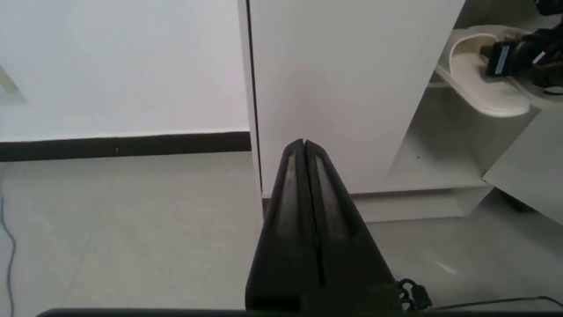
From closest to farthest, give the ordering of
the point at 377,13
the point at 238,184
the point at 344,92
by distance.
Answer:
1. the point at 377,13
2. the point at 344,92
3. the point at 238,184

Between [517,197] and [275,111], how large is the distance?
0.57 m

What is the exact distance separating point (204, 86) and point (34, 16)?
1.185 ft

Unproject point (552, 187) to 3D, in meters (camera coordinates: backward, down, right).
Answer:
(-0.556, 0.051, 0.548)

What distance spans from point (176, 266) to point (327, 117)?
0.49 metres

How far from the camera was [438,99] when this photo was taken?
0.80 meters

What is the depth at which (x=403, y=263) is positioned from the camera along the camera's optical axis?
0.69 metres

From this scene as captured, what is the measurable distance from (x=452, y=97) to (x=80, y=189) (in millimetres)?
1048

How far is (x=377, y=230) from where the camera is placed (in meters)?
0.74

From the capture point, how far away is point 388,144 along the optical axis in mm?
523

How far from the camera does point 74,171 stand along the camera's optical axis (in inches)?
32.52

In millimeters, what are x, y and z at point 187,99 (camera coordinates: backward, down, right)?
(-752, -166, -237)

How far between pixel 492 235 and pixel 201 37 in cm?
87.7

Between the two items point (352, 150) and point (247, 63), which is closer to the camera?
point (247, 63)

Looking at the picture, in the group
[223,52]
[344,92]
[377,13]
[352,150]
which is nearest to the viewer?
[377,13]

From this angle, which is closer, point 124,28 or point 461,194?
point 124,28

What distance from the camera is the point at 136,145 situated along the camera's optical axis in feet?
2.74

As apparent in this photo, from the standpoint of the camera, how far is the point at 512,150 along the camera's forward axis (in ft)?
1.88

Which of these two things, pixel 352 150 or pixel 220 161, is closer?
pixel 352 150

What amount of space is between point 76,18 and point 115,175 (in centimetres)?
41.1

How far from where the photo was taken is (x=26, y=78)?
67.8cm

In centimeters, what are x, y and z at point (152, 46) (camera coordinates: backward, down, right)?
(-64.6, -26.3, -28.4)

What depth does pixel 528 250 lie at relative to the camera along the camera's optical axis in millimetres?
710
